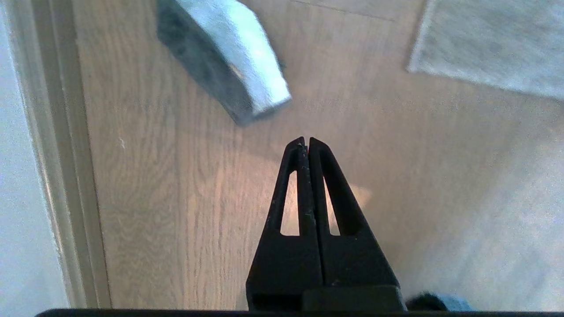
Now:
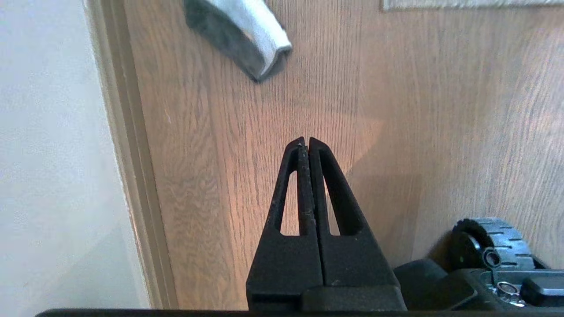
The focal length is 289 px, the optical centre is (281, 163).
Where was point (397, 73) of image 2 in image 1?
[404, 141]
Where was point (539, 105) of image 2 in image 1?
[538, 200]
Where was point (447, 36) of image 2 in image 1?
[469, 113]
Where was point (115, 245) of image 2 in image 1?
[33, 297]
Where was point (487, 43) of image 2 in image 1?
[509, 130]
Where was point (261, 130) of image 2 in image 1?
[235, 174]
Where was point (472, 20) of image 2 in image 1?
[502, 102]
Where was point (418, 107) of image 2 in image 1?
[417, 180]
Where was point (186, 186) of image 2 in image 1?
[137, 218]
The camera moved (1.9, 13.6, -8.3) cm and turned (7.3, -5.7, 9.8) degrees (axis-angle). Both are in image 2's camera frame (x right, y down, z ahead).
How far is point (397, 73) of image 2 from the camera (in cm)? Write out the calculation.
Same point in image 1: (404, 141)
Lens distortion: small
Corrected for the turn = (404, 141) rotated by (-7.3, 5.7, -9.8) degrees = (436, 154)
Parallax in y = 154 - 73 = 81 px
Pixels from centre = 154 - 163 = -9 px
Depth = (focal length * move down - pixels from centre * move ahead) / parallax = (289 * 13.6 - (-9) * (-8.3)) / 81 = (3930.4 - 74.7) / 81 = 3855.7 / 81 = 47.6 cm
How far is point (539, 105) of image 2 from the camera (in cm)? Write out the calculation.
Same point in image 1: (538, 200)
Lens distortion: small
Corrected for the turn = (538, 200) rotated by (-7.3, 5.7, -9.8) degrees = (606, 191)
Parallax in y = 191 - 105 = 86 px
Pixels from centre = 191 - 163 = 28 px
Depth = (focal length * move down - pixels from centre * move ahead) / parallax = (289 * 13.6 - 28 * (-8.3)) / 86 = (3930.4 - (-232.4)) / 86 = 4162.8 / 86 = 48.4 cm
